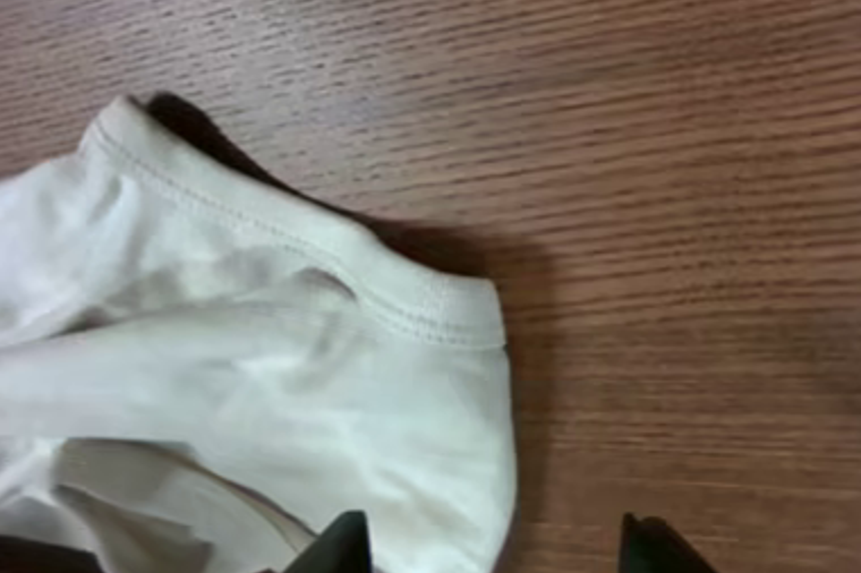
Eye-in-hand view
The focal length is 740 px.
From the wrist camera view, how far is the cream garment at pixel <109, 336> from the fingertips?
I'd put it at 15 cm.

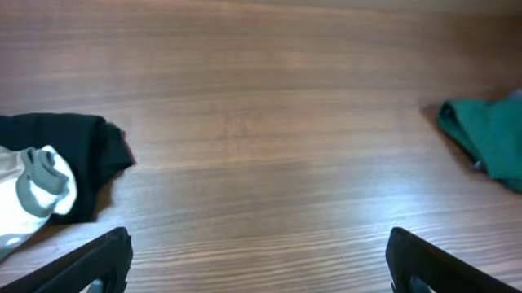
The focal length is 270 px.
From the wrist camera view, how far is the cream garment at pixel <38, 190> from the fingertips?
I'd put it at 37 cm.

